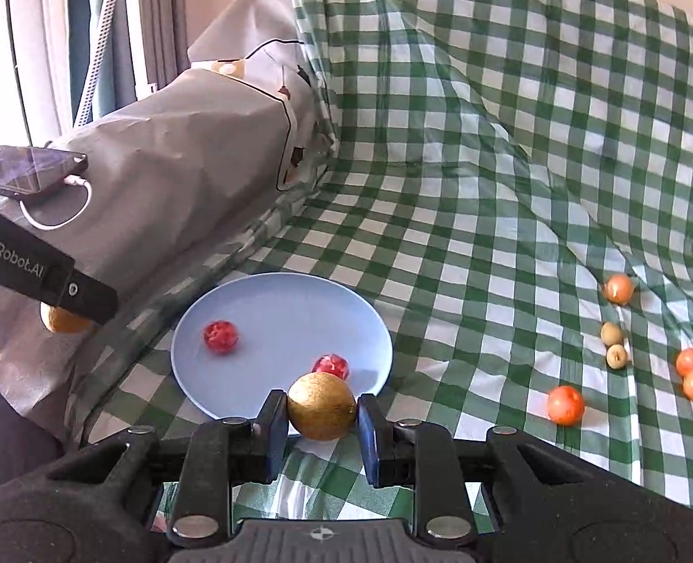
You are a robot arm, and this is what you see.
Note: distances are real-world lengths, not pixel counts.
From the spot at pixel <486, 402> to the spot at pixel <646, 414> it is 19.2 cm.
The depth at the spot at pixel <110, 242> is 34.3 cm.
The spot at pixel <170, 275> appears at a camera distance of 43.7 cm.
